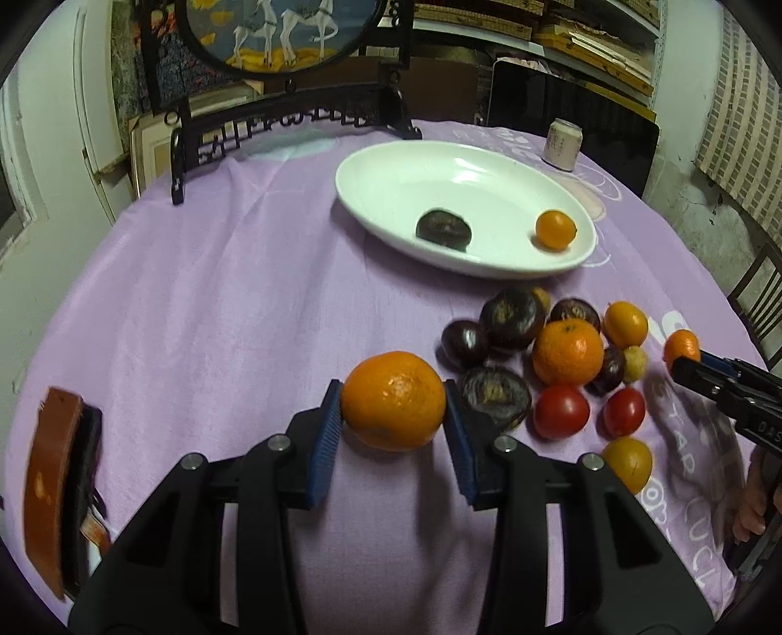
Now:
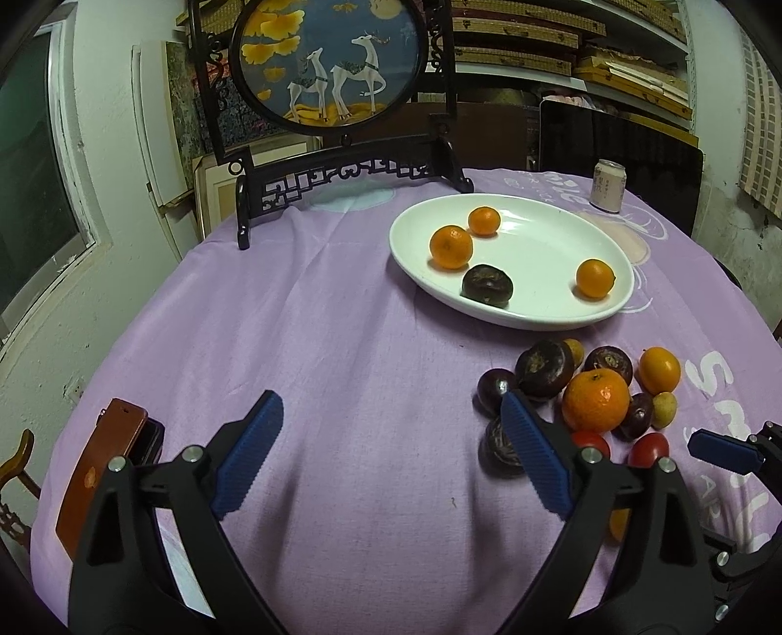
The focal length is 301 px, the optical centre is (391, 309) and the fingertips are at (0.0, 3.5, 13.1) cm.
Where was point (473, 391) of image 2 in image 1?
[436, 343]
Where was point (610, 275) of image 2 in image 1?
[572, 227]
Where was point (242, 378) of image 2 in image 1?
[179, 342]
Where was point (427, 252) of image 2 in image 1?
[377, 196]
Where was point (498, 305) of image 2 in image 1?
[457, 249]
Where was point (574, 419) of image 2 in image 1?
[548, 372]
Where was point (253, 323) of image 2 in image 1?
[188, 280]
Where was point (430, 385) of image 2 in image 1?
[388, 338]
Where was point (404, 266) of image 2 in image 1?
[352, 209]
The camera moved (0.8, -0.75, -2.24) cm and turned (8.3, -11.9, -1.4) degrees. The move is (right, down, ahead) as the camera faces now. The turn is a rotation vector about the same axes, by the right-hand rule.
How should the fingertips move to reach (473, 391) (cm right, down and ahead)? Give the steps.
Match in image 1: (436, 343)
Lens distortion: too large to triangulate
Estimated depth ≈ 18.8 cm
Right of the camera ≈ 5.4 cm
Down from the camera ≈ 5.4 cm
Offset = (right, down, depth) − fingertips = (5.4, 5.4, 18.8) − (0.0, 3.5, 13.1) = (5.4, 1.9, 5.7) cm
If I closed now, would that point be between the fingertips? no
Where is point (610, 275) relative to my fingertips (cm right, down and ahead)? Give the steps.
Match in image 1: (572, 227)
Lens distortion: too large to triangulate
Estimated depth ≈ 21.5 cm
Right of the camera ≈ 19.6 cm
Down from the camera ≈ -3.1 cm
Offset = (right, down, depth) − fingertips = (19.6, -3.1, 21.5) − (0.0, 3.5, 13.1) = (19.6, -6.6, 8.4) cm
If I closed now, would that point be between the fingertips? no
